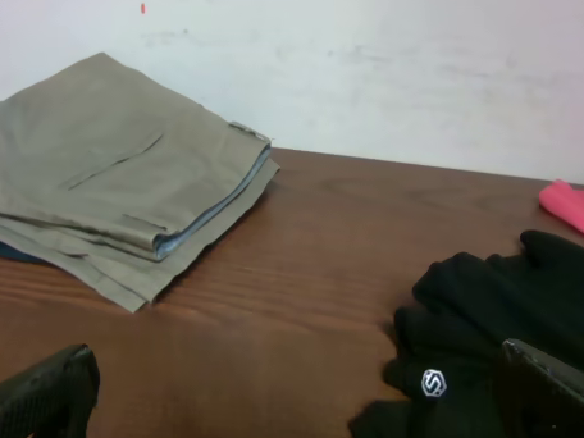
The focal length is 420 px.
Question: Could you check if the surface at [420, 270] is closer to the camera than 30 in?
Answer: yes

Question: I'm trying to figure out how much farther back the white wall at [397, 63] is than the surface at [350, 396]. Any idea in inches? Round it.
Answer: approx. 10 in

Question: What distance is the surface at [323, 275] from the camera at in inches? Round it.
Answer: approx. 15 in

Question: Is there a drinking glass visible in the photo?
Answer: No, there is no drinking glass visible in the photo.

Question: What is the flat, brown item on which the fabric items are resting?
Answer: A wooden table

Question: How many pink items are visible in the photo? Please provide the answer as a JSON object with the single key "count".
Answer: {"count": 1}

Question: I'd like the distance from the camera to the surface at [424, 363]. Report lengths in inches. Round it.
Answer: approx. 11 in

